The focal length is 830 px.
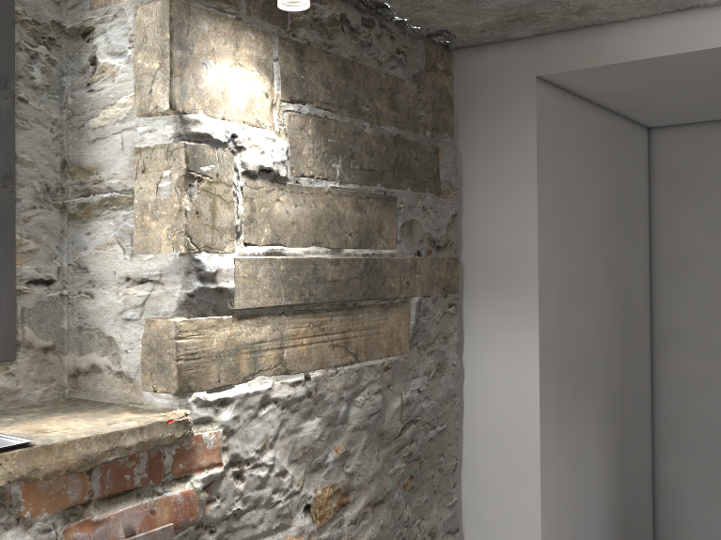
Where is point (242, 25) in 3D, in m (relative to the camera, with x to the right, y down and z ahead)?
(-0.28, -0.59, 2.00)

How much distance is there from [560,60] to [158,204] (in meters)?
1.51

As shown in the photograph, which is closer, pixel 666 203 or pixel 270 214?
pixel 270 214

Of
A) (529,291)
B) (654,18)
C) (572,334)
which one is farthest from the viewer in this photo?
(572,334)

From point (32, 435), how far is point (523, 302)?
1712 mm

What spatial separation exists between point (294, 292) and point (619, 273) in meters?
1.87

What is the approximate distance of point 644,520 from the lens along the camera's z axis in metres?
3.81

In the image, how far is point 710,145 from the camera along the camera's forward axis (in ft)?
12.4

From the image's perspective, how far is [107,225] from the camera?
6.34 feet

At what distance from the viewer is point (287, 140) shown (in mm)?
2130

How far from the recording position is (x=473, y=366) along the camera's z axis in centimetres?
293

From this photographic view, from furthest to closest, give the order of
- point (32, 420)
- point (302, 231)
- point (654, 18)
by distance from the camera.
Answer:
point (654, 18) > point (302, 231) > point (32, 420)

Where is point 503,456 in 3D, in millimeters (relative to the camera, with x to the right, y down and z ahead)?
(485, 636, 2870)

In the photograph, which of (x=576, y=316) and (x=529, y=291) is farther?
(x=576, y=316)

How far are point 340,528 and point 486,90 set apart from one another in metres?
1.53

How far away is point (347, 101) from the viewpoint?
7.74 feet

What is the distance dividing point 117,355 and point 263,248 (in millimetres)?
432

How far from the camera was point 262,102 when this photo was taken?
205 centimetres

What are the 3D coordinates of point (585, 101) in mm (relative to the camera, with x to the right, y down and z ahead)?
(855, -641, 3189)

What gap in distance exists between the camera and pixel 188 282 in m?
1.85

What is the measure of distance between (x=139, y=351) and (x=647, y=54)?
177 centimetres

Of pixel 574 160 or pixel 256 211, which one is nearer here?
pixel 256 211

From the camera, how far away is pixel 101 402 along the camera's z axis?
193cm
